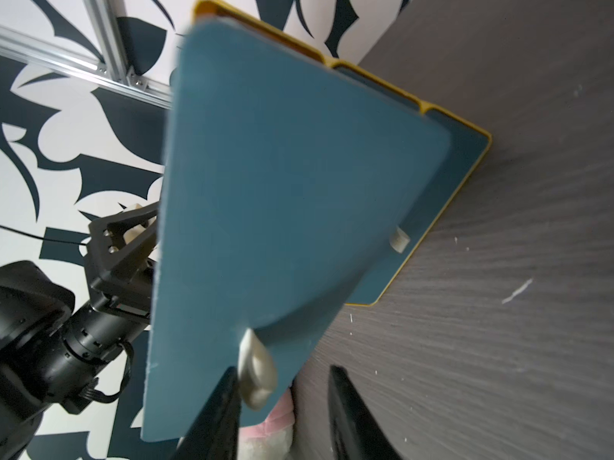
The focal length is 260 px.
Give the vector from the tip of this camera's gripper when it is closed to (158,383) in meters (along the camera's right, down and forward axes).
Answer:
(-0.059, 0.011, 0.012)

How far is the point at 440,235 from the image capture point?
24.5 centimetres

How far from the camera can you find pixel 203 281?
7.8 centimetres

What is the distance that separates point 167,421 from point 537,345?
0.729 feet

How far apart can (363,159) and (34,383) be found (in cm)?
32.5

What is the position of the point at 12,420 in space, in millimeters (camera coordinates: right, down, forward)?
(-232, 140, 187)

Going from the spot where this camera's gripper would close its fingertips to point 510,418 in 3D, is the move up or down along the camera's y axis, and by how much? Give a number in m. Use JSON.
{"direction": "down", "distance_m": 0.064}

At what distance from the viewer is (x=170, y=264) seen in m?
0.07

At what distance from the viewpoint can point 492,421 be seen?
18.6cm

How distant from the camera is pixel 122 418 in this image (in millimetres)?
463

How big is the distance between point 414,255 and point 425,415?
0.13 metres

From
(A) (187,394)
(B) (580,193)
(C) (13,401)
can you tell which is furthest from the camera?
(C) (13,401)

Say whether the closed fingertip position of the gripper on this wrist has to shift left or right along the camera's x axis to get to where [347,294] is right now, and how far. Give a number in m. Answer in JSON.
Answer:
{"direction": "right", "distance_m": 0.021}

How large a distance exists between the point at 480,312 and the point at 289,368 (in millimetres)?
159

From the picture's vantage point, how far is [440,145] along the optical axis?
68 millimetres

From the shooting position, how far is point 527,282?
0.18 metres

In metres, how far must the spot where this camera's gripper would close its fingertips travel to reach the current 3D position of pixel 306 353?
0.03

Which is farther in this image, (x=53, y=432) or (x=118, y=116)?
(x=118, y=116)

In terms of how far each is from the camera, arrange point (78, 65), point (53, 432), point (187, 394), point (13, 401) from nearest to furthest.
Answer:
point (187, 394) → point (13, 401) → point (53, 432) → point (78, 65)

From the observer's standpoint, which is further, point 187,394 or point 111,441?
point 111,441

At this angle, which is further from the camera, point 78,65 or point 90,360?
point 78,65

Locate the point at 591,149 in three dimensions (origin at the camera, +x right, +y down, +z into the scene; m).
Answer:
(0.167, -0.044, 0.164)

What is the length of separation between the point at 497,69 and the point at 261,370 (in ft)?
0.90

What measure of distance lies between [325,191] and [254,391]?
6.2 centimetres

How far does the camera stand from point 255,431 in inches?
2.75

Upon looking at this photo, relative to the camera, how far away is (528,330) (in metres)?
0.18

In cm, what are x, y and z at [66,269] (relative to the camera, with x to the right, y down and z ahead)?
(-45.9, 7.0, 46.0)
